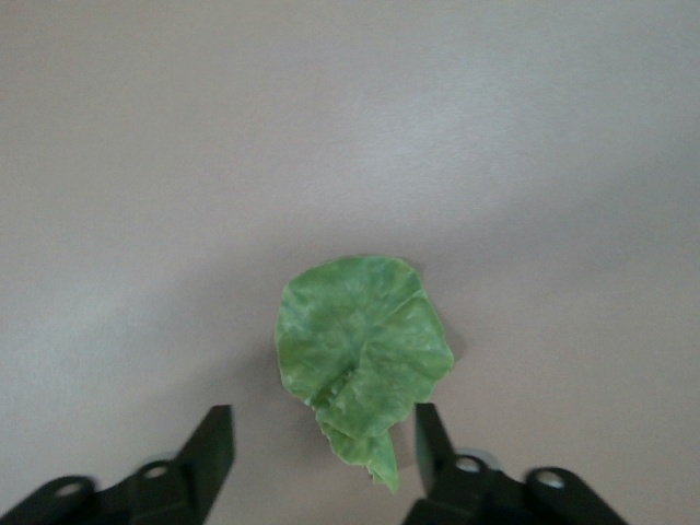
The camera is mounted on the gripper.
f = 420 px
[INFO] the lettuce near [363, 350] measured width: 4.3 inches
